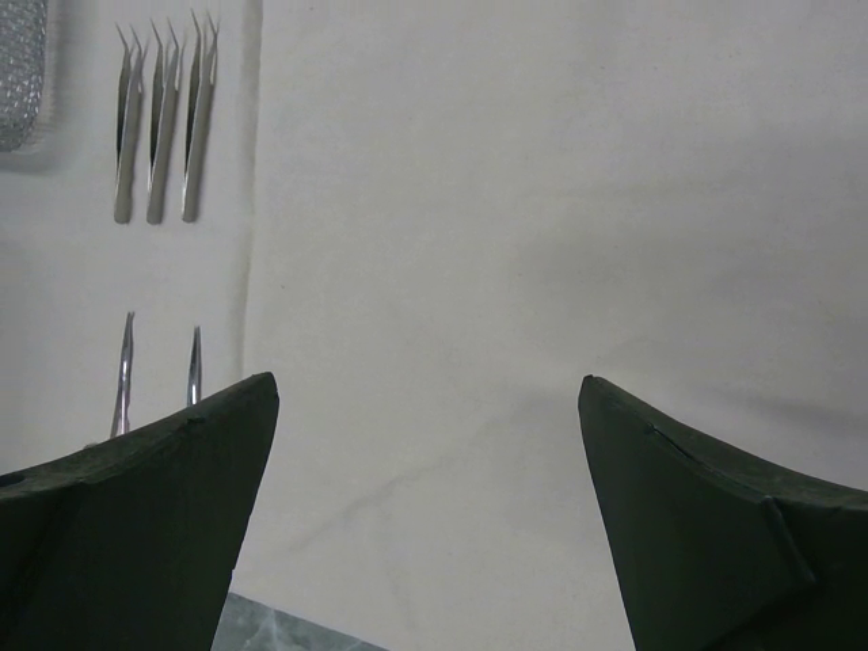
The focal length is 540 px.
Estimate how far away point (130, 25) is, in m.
0.329
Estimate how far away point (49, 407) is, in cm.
38.1
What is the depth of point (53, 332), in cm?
37.3
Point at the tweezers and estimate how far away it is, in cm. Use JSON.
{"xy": [133, 54], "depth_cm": 33.0}
